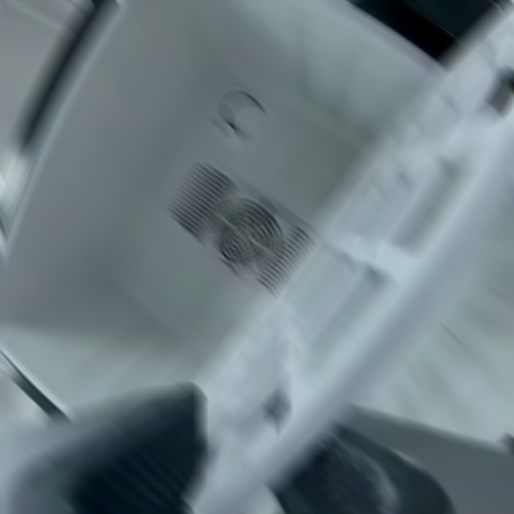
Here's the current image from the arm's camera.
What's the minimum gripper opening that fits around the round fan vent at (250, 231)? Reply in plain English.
Approximately 3.2 inches.
